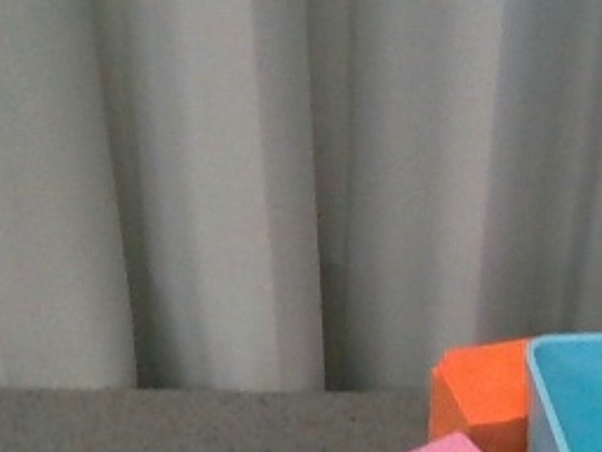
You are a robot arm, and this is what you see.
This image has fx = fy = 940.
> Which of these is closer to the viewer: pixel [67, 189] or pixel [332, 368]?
pixel [67, 189]
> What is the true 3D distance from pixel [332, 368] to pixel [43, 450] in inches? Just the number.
7.1
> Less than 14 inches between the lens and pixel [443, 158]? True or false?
False.
